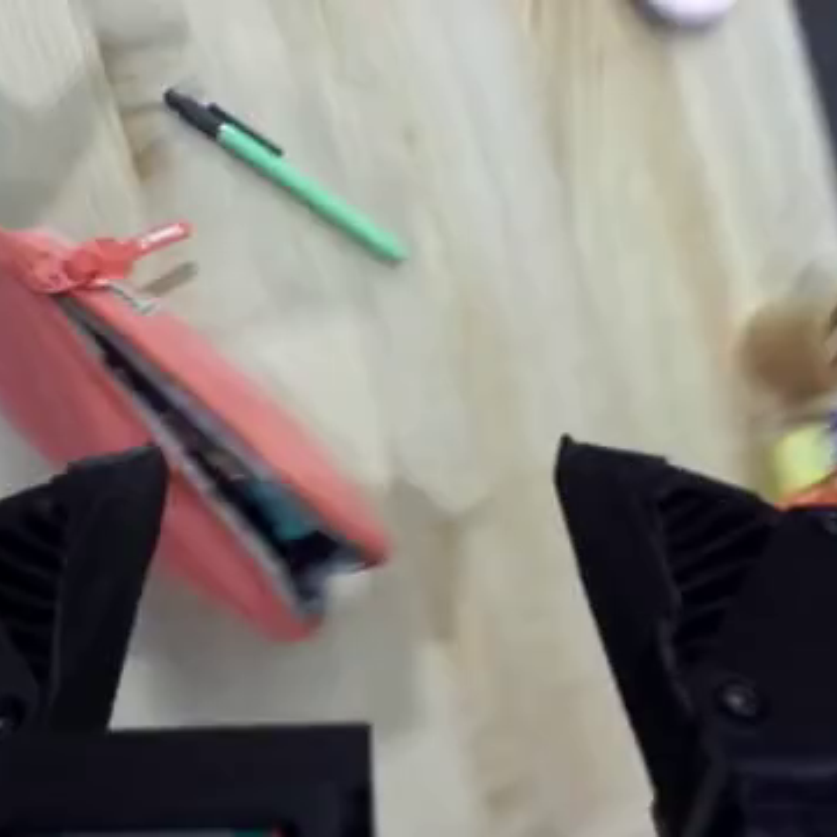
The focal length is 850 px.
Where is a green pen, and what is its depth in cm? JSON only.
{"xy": [203, 117], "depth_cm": 42.8}
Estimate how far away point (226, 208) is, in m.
0.437
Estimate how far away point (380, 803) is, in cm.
44.2
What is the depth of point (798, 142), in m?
0.518
